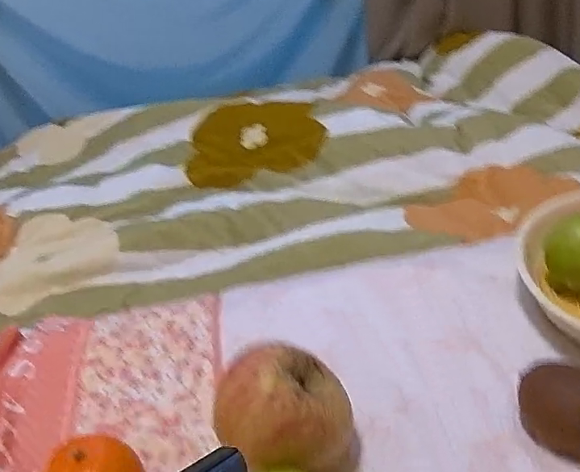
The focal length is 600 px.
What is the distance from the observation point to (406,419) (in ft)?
1.088

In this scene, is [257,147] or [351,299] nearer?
[351,299]

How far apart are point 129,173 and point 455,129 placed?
1.926 feet

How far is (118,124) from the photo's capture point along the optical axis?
1.224m

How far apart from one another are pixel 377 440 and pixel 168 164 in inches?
33.25

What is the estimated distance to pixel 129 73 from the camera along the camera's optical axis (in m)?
1.529

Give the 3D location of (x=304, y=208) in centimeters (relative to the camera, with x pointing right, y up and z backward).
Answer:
(2.1, 4.1, -90.2)

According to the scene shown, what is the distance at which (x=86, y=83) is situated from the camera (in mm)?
1516

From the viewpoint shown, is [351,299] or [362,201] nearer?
[351,299]

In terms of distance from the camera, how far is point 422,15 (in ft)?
4.286

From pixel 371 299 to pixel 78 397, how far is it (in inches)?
8.76

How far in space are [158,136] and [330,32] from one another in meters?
0.651

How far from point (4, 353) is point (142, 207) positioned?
0.571 m

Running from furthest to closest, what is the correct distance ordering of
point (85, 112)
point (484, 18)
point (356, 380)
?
point (85, 112), point (484, 18), point (356, 380)

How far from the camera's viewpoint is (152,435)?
0.358m

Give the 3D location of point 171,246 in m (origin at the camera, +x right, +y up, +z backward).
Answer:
(-0.176, -0.012, -0.880)

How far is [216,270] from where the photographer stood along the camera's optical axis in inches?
32.65

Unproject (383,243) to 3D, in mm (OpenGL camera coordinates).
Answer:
(123, -9, -792)

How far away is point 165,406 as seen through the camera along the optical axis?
0.377 metres

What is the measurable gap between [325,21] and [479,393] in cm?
139.2

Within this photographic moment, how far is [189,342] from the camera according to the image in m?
0.426

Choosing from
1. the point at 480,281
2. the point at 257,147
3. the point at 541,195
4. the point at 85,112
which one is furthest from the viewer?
the point at 85,112

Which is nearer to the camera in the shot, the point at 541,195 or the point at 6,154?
the point at 541,195
